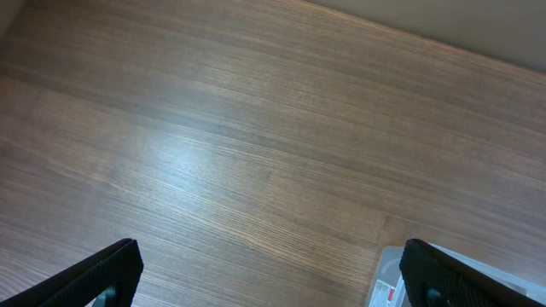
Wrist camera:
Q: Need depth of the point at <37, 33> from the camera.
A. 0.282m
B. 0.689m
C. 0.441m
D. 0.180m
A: C
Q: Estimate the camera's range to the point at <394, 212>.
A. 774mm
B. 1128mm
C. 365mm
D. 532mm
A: C
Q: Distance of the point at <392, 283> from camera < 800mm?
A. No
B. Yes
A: B
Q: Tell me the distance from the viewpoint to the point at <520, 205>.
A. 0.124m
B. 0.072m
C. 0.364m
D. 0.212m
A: C
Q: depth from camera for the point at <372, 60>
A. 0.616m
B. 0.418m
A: B
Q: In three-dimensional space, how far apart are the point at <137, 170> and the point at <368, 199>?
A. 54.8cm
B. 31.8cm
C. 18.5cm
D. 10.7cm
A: B
